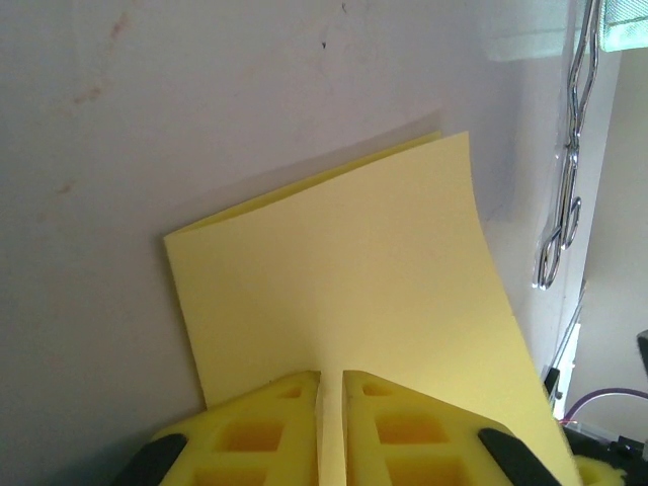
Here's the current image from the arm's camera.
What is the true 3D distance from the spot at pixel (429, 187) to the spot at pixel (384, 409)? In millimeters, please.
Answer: 77 millimeters
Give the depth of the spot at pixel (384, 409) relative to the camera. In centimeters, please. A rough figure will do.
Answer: 7 centimeters
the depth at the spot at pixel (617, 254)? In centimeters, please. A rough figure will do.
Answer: 57 centimeters
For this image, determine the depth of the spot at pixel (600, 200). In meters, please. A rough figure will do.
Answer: 0.56 meters
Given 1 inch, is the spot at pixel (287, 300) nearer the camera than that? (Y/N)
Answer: N
